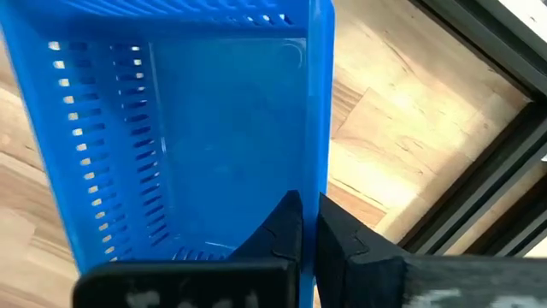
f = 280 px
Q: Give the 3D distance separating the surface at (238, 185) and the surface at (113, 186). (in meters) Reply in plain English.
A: Straight-line distance, the surface at (238, 185) to the surface at (113, 186): 0.074 m.
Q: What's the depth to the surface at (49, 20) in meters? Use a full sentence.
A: From the look of it, the surface at (49, 20) is 0.116 m from the camera.
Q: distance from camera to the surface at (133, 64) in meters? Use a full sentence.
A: The depth of the surface at (133, 64) is 0.159 m.
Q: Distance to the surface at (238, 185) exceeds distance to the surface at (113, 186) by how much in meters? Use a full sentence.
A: The surface at (238, 185) sits deeper in the scene than the surface at (113, 186), by 0.034 m.
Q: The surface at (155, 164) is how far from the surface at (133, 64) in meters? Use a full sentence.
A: The direct distance between the surface at (133, 64) and the surface at (155, 164) works out to 0.063 m.
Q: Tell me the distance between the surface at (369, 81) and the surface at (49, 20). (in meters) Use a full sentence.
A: The segment joining the surface at (369, 81) and the surface at (49, 20) has a length of 0.176 m.
